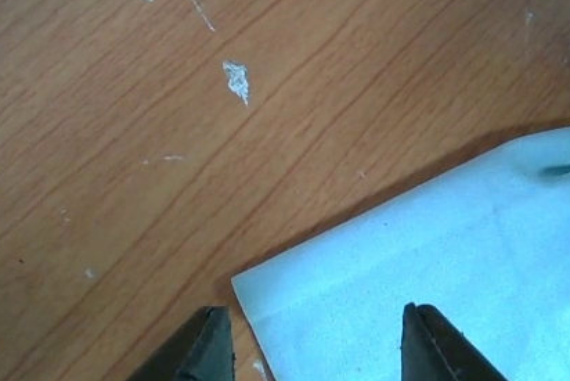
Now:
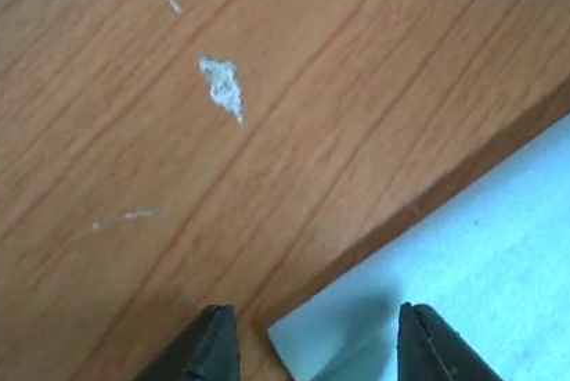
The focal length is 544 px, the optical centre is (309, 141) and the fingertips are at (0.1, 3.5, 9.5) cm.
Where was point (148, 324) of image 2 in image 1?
[172, 230]
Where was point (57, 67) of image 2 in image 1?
[132, 60]
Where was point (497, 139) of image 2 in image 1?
[426, 132]
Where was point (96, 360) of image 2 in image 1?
[136, 249]
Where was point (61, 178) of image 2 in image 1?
[127, 129]
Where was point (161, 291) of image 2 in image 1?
[182, 210]
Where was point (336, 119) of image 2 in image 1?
[312, 109]
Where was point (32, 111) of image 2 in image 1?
[114, 86]
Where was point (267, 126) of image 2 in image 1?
[264, 109]
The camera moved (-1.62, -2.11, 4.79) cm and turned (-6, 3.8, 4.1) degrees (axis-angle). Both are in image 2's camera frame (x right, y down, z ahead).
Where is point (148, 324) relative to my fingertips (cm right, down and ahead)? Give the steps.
Match in image 1: (172, 230)
Lens distortion: small
Without the rotation = (172, 230) rotated by (6, -3.8, -4.1) degrees = (140, 184)
Parallax in y = 184 - 324 = -140 px
Pixels from centre = 184 - 141 = 43 px
Depth = (focal length × move down - pixels from centre × move ahead) / parallax = (544 × (-2.11) - 43 × 4.79) / (-140) = (-1147.84 - 205.97) / (-140) = -1353.81 / (-140) = 9.7 cm
Right of the camera = (x - centre x) × depth / focal length = (148 - 309) × 9.7 / 544 = -2.9 cm
Down from the camera = (y - centre y) × depth / focal length = (324 - 141) × 9.7 / 544 = 3.3 cm
From the fingertips = (right, down, depth) - fingertips = (-2.9, 3.3, 9.7) - (0.1, 3.5, 9.5) = (-3.0, -0.2, 0.2) cm
Would the fingertips close on that exact spot? maybe
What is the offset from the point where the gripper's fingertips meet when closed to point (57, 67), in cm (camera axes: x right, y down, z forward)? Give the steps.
Match in image 1: (132, 60)
Lens distortion: small
Without the rotation = (132, 60) rotated by (6, -3.8, -4.1) degrees = (79, 13)
Parallax in y = 13 - 67 = -54 px
Pixels from centre = 13 - 141 = -128 px
Depth = (focal length × move down - pixels from centre × move ahead) / parallax = (544 × (-2.11) - (-128) × 4.79) / (-54) = (-1147.84 - (-613.12)) / (-54) = -534.72 / (-54) = 9.9 cm
Right of the camera = (x - centre x) × depth / focal length = (57 - 309) × 9.9 / 544 = -4.6 cm
Down from the camera = (y - centre y) × depth / focal length = (67 - 141) × 9.9 / 544 = -1.3 cm
From the fingertips = (right, down, depth) - fingertips = (-4.6, -1.3, 9.9) - (0.1, 3.5, 9.5) = (-4.7, -4.8, 0.4) cm
Would the fingertips close on that exact spot? no
